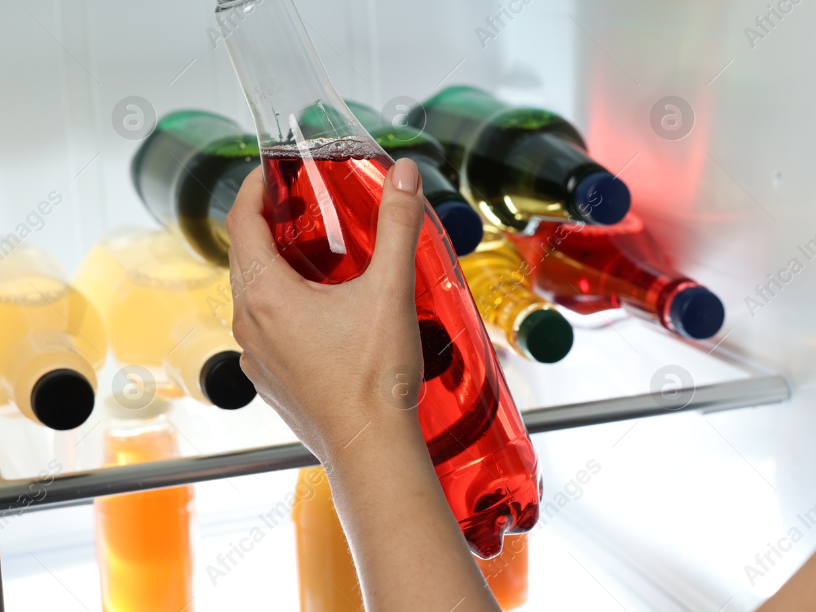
The plastic bottle with red drink at <347, 228>: less than 1000 millimetres from camera?
Yes.
Judging from the image, how far is the green glass bottle at <519, 161> from the plastic bottle with red drink at <347, 228>? (Unit: mm) A rough figure will do.
They're about 251 millimetres apart.
Give the depth of the green glass bottle at <519, 161> relative to the camera. (Unit: mm) A rough figure will do.
Its depth is about 893 millimetres.
2000 millimetres: is the spot at <198, 228> farther than that from the camera?
No.
Camera distance of the spot at <640, 108>? (Unit: mm) A rough figure will do.
Estimated at 942 millimetres.
please estimate depth for the spot at <17, 25>
(Unit: mm) A rough figure will do.
Depth: 896 millimetres.
